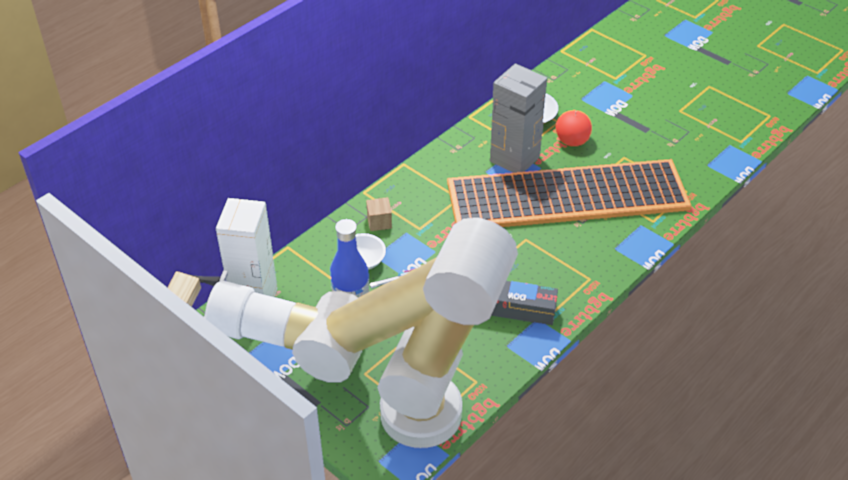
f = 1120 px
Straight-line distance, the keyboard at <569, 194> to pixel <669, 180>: 19 cm.
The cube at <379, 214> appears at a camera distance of 200 cm.
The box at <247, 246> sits 176 cm from the camera.
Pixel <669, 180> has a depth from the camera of 209 cm.
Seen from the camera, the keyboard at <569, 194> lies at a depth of 207 cm.
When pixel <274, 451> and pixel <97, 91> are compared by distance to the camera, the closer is pixel <274, 451>.
